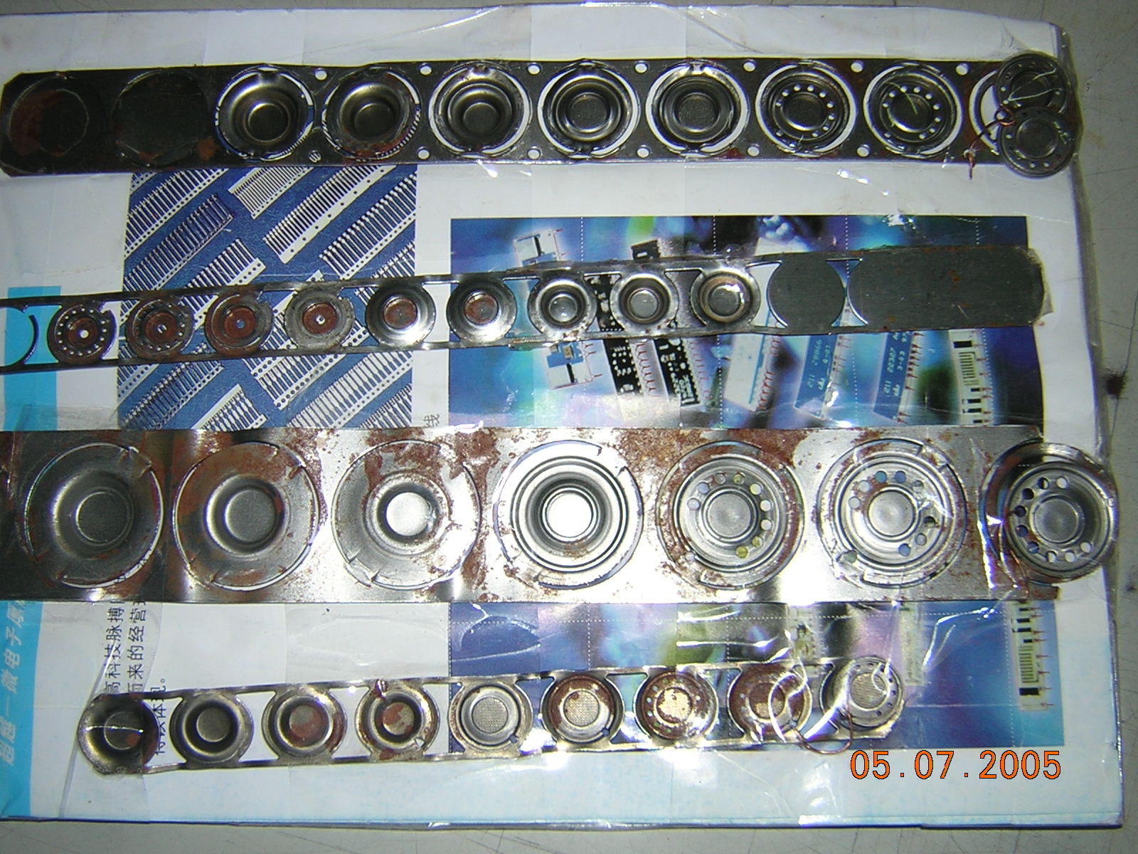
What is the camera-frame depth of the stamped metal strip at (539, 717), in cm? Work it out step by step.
Opposite edges: (79, 742), (904, 702)
Actual span across the line of sight ≈ 20.1 cm
Span in the image = √((904 − 79)² + (742 − 702)²) = 826 px
Focal length ≈ 1180 px
Distance from the camera = focal length × actual span / span in the image = 1180 × 20.1 / 826 = 28.7 cm
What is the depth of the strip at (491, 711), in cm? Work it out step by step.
Opposite edges: (76, 726), (901, 701)
Actual span across the line of sight ≈ 20.1 cm
Span in the image = √((901 − 76)² + (726 − 701)²) = 825 px
Distance from the camera = focal length × actual span / span in the image = 1180 × 20.1 / 825 = 28.7 cm
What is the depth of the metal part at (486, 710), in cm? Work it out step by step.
Opposite edges: (76, 731), (900, 705)
Actual span across the line of sight ≈ 20.1 cm
Span in the image = √((900 − 76)² + (731 − 705)²) = 824 px
Distance from the camera = focal length × actual span / span in the image = 1180 × 20.1 / 824 = 28.8 cm
